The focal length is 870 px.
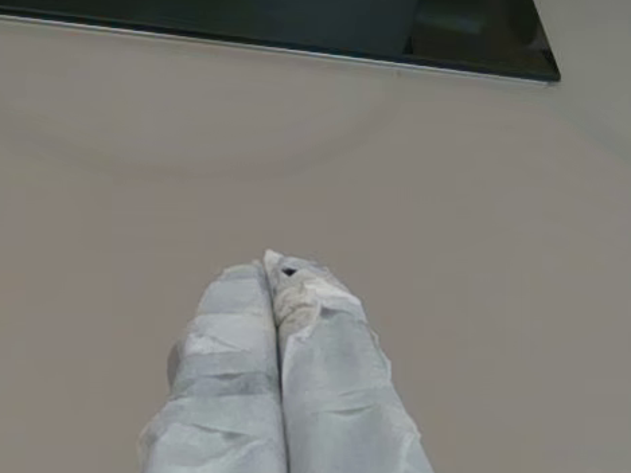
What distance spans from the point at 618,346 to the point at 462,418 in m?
0.073

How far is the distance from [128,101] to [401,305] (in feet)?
0.501

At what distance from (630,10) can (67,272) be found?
34.4 centimetres

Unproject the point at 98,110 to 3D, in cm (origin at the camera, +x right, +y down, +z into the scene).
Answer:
(-9.4, -5.4, 37.4)

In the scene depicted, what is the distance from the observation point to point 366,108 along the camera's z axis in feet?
1.324

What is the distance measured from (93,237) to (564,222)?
0.190m

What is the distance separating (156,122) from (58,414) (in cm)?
15.1

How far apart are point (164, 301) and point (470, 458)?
0.383 ft

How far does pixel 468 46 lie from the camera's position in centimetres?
45.0

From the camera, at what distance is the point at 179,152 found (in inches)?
14.26

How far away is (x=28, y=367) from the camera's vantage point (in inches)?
10.90

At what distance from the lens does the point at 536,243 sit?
1.176 feet

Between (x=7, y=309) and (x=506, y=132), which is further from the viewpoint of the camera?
(x=506, y=132)

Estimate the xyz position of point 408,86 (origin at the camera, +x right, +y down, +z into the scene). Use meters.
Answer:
(0.041, -0.068, 0.420)

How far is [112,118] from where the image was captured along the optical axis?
1.216ft

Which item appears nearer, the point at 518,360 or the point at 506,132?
the point at 518,360

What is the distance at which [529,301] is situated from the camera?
13.23 inches

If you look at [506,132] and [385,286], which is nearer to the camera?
[385,286]

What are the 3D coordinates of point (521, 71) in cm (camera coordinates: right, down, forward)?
(9.6, -7.7, 44.1)

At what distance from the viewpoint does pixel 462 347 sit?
31.4 cm

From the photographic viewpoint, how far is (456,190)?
1.224 feet
